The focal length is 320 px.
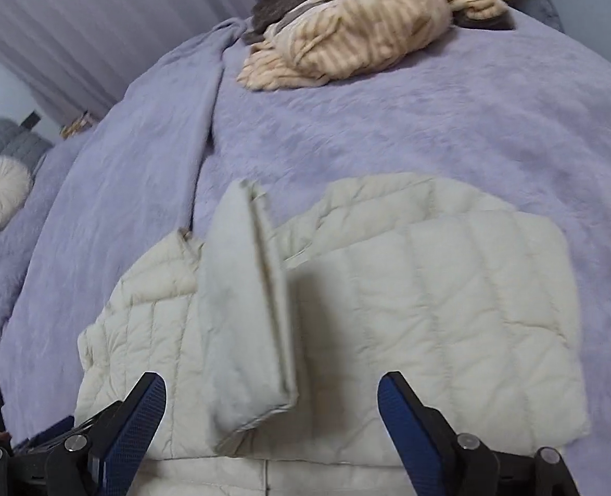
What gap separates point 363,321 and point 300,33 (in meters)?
0.441

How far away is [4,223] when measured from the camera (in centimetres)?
82.7

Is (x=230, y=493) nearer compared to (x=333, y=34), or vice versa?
(x=230, y=493)

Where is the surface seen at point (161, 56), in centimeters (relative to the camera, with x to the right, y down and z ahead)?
(-71.6, -105.1, 134.6)

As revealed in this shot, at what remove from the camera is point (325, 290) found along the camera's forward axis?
0.692ft

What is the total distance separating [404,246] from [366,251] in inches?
1.07

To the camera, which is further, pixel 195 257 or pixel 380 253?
pixel 195 257

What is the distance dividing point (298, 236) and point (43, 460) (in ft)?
0.785

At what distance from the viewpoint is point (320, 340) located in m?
0.190

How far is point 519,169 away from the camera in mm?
234

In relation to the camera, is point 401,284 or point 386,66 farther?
point 386,66

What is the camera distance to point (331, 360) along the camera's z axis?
18.1 cm

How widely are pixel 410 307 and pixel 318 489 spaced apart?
4.86 inches

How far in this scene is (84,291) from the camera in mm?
374

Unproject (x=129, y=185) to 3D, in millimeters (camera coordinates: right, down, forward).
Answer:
(-291, -115, 474)

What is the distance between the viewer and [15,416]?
0.973 ft

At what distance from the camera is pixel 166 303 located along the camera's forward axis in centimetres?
27.2
